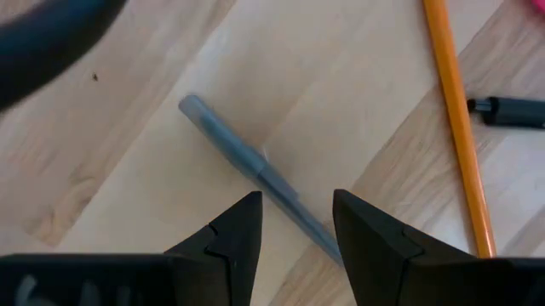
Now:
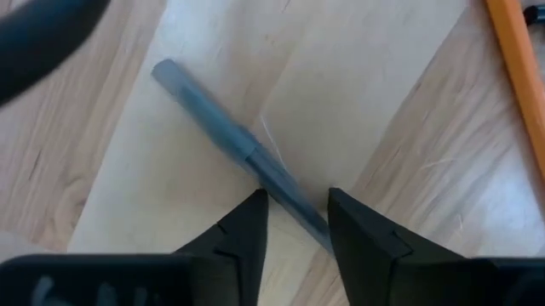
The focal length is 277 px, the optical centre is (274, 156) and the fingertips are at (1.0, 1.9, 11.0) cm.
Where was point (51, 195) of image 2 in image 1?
[58, 189]
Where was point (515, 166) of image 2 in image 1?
[454, 214]
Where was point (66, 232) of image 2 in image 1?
[64, 226]
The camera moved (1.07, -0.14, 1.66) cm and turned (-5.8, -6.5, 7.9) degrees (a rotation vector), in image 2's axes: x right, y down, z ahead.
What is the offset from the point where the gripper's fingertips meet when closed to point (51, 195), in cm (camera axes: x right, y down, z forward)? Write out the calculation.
Same point in image 1: (58, 189)
Lens distortion: small
Without the rotation = (58, 189) rotated by (5.8, 6.5, -7.9) degrees = (111, 184)
Disparity in x = 111 - 51 = 60 px
Pixels from centre = 111 - 274 = -163 px
Depth = (focal length · move right - pixels from centre · move ahead) / disparity = (277 · 1.07 - (-163) · 1.66) / 60 = (296.39 - (-270.58)) / 60 = 566.97 / 60 = 9.4 cm
Right of the camera = (x - centre x) · depth / focal length = (51 - 274) · 9.4 / 277 = -7.6 cm
Down from the camera = (y - centre y) · depth / focal length = (195 - 156) · 9.4 / 277 = 1.3 cm
Offset = (right, down, depth) - fingertips = (-7.6, 1.3, 9.4) - (1.0, 1.9, 11.0) = (-8.6, -0.6, -1.6) cm
Would the fingertips close on that exact spot? no
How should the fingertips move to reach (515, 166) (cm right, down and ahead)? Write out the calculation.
Same point in image 1: (454, 214)
Lens distortion: small
Without the rotation = (454, 214) rotated by (5.8, 6.5, -7.9) degrees = (505, 160)
Disparity in x = 505 - 515 = -10 px
Pixels from centre = 505 - 274 = 231 px
Depth = (focal length · move right - pixels from centre · move ahead) / disparity = (277 · 1.07 - 231 · 1.66) / (-10) = (296.39 - 383.46) / (-10) = -87.07 / (-10) = 8.7 cm
Right of the camera = (x - centre x) · depth / focal length = (515 - 274) · 8.7 / 277 = 7.6 cm
Down from the camera = (y - centre y) · depth / focal length = (166 - 156) · 8.7 / 277 = 0.3 cm
Offset = (right, down, depth) - fingertips = (7.6, 0.3, 8.7) - (1.0, 1.9, 11.0) = (6.6, -1.6, -2.3) cm
Would the fingertips close on that exact spot? no
